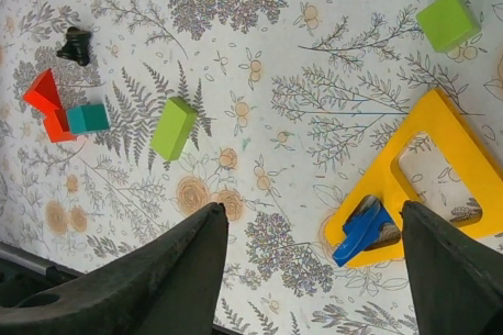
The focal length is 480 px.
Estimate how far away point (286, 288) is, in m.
0.383
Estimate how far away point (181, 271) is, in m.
0.100
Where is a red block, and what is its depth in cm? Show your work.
Location: (42, 96)
Edge pixels: (36, 80), (46, 114)
Span in the image = √((46 − 36)² + (114 − 80)²) = 35 px
True span ≈ 3.7 cm
Depth = focal length × true span / span in the image = 480 × 3.7 / 35 = 50.7 cm
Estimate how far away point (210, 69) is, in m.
0.390
